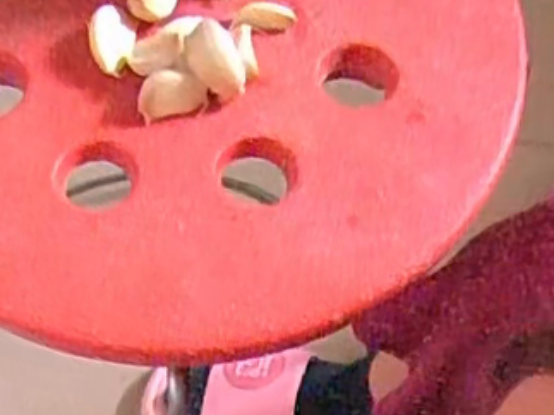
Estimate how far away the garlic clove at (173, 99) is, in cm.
38.6
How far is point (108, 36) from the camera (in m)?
0.383
